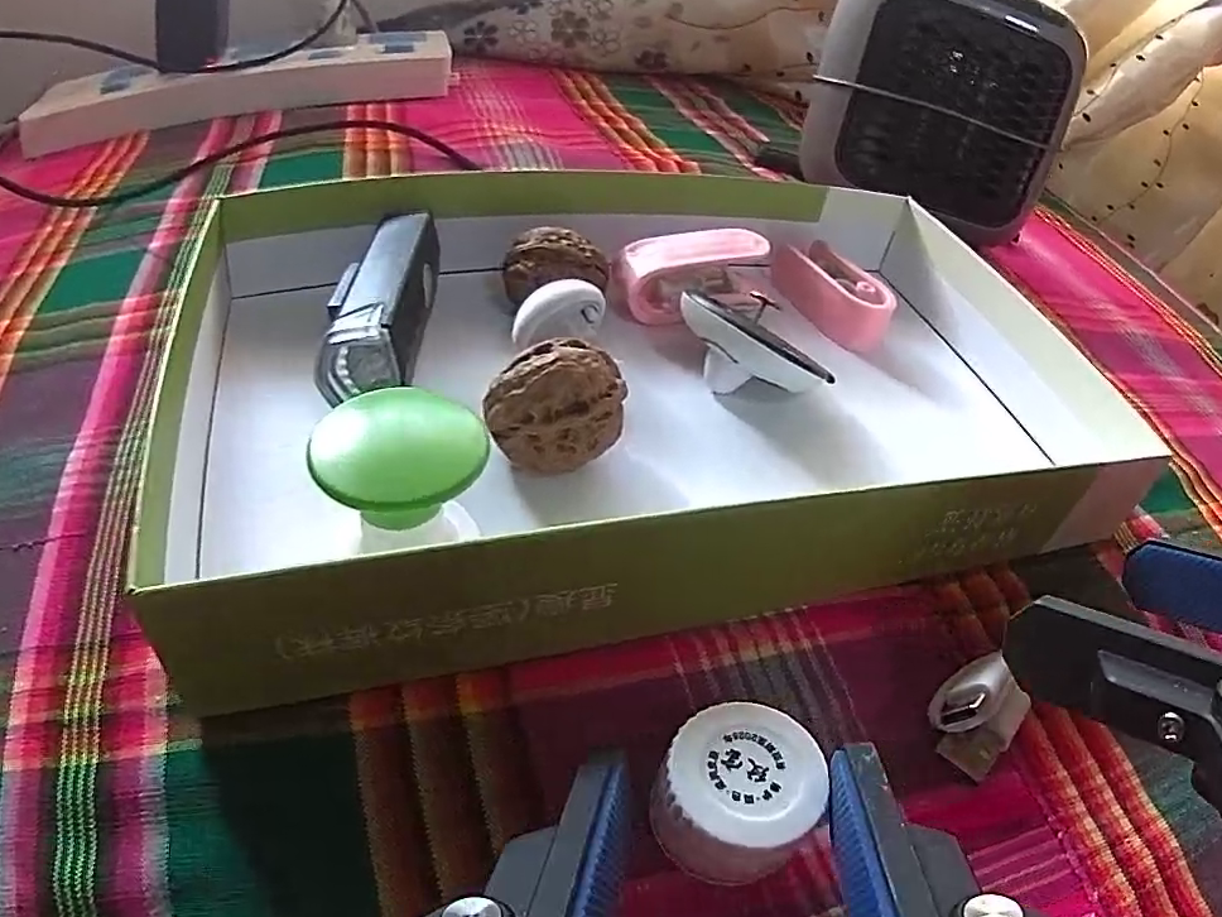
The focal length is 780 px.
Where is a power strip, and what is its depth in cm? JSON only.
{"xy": [236, 92], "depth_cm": 28.7}
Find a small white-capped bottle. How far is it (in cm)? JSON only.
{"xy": [737, 800], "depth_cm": 11.5}
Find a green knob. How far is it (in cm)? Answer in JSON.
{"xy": [397, 459], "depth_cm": 12.2}
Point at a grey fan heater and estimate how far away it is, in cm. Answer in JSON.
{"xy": [943, 92], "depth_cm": 28.4}
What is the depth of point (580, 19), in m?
0.400
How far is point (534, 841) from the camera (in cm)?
9.5
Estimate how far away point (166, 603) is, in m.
0.093
